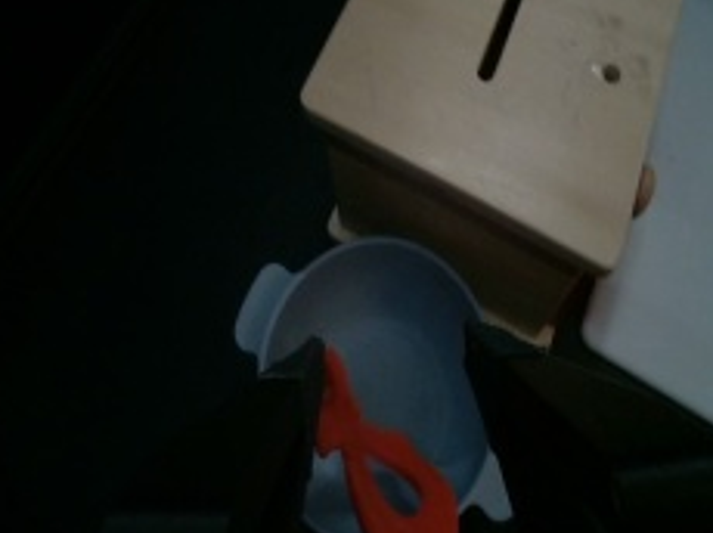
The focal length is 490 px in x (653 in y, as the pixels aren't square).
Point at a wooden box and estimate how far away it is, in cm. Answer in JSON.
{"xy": [485, 94], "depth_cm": 20.3}
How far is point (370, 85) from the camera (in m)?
0.209
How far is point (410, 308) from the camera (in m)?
0.300
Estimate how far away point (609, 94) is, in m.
0.197
